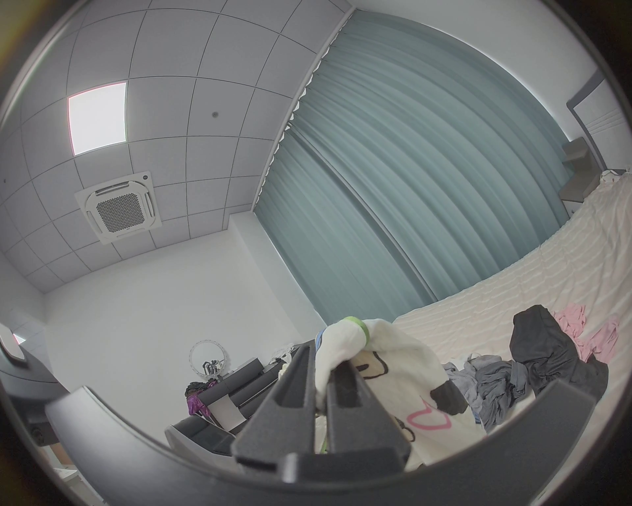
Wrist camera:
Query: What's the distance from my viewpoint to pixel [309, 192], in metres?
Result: 1.99 m
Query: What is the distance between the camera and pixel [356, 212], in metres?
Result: 1.63 m
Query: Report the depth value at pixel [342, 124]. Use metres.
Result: 1.41 m
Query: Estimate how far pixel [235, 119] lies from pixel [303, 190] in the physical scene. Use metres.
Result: 1.16 m
